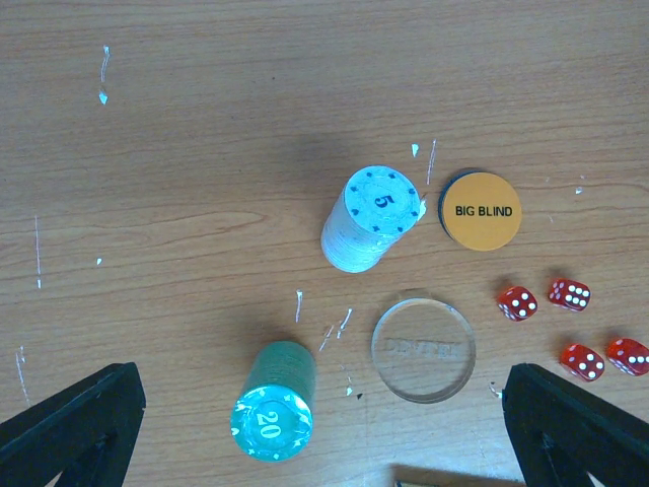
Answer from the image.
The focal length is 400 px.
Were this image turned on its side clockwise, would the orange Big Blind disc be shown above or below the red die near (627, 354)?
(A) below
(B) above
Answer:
B
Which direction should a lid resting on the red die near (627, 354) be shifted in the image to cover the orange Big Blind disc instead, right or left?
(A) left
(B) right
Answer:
A
